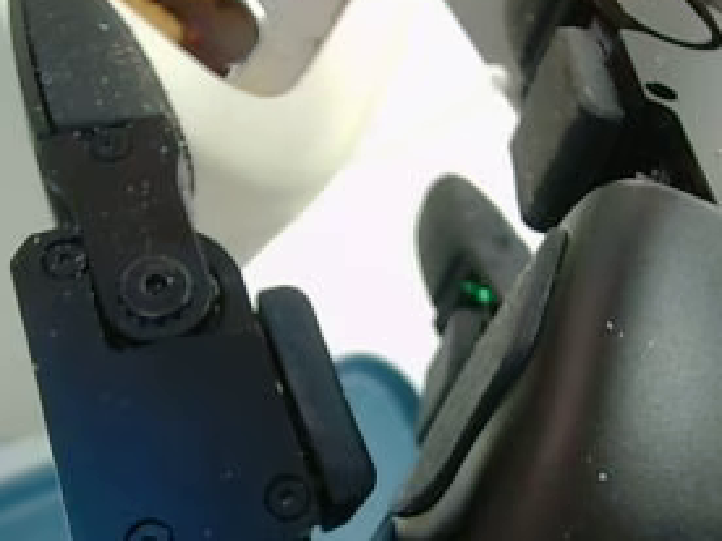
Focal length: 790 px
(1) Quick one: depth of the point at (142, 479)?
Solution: 7.0 cm
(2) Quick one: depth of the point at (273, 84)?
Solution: 15.7 cm
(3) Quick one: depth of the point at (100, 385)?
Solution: 7.4 cm
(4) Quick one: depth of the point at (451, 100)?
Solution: 45.7 cm
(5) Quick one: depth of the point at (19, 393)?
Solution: 19.9 cm
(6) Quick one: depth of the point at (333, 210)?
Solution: 35.7 cm
